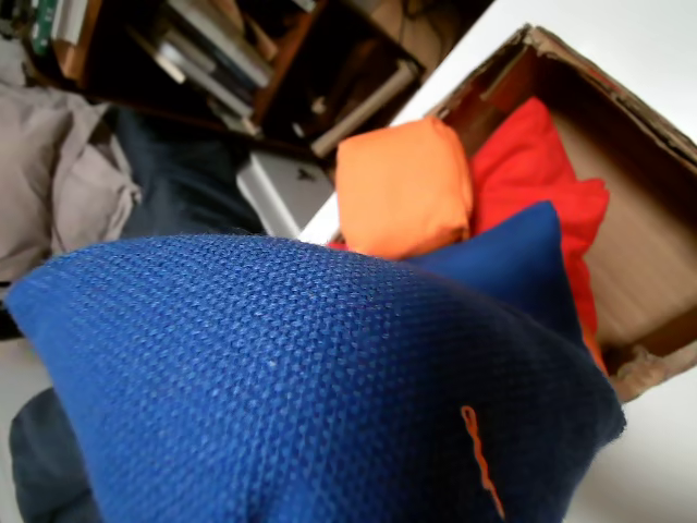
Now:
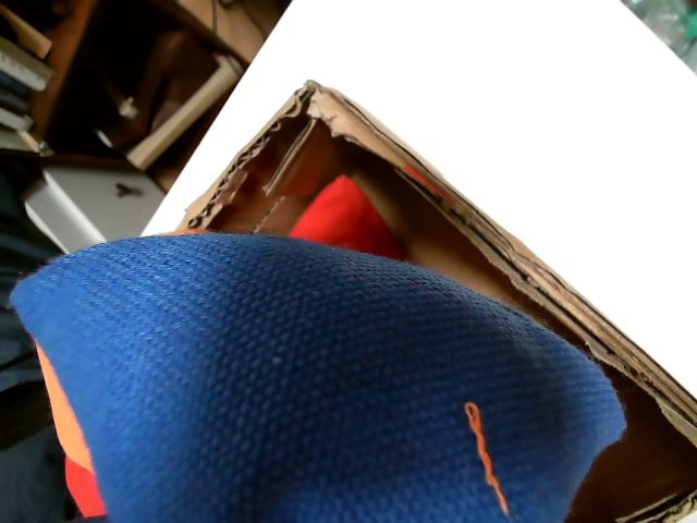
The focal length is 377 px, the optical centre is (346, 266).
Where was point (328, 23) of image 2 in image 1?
[528, 16]
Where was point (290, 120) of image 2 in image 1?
[511, 47]
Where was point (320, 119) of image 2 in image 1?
[531, 45]
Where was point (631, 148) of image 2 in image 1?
out of view
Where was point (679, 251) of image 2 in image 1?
out of view
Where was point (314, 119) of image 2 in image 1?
[526, 45]
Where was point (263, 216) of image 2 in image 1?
[474, 123]
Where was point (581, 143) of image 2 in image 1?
out of view
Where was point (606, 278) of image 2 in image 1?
out of view
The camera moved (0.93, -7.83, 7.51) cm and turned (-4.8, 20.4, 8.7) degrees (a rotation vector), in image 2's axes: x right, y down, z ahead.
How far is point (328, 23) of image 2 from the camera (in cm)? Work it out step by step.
In image 1: (528, 16)
Lens distortion: small
With the camera's turn undone = (528, 16) rotated by (4.8, -20.4, -8.7) degrees = (348, -23)
Parallax in y = -23 − 23 = -46 px
Pixels from centre = -23 − 266 = -289 px
Depth = (focal length × move down − pixels from centre × move ahead) / parallax = (377 × (-7.83) − (-289) × 7.51) / (-46) = (-2951.91 − (-2170.39)) / (-46) = -781.52 / (-46) = 17.0 cm
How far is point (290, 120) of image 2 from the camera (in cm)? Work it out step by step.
In image 1: (511, 47)
Lens distortion: small
With the camera's turn undone = (511, 47) rotated by (4.8, -20.4, -8.7) degrees = (337, 8)
Parallax in y = 8 − 120 = -112 px
Pixels from centre = 8 − 266 = -258 px
Depth = (focal length × move down − pixels from centre × move ahead) / parallax = (377 × (-7.83) − (-258) × 7.51) / (-112) = (-2951.91 − (-1937.58)) / (-112) = -1014.33 / (-112) = 9.1 cm
